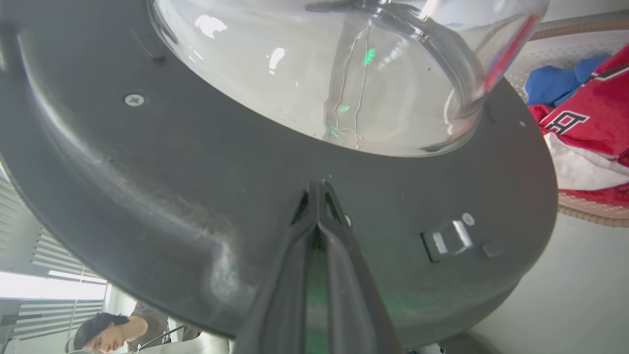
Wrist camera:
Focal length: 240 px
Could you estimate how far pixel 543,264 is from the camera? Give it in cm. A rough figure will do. It's 45 cm away.
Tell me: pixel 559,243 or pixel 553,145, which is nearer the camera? Pixel 553,145, by the look of it.
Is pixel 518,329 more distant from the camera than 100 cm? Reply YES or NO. NO
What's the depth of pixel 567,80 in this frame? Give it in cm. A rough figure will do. I'd estimate 35 cm.
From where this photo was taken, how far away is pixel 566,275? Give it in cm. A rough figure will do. The depth is 41 cm.
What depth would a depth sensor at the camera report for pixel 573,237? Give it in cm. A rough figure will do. 41 cm, roughly.
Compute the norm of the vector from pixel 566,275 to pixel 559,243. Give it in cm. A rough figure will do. Best guess: 6 cm.
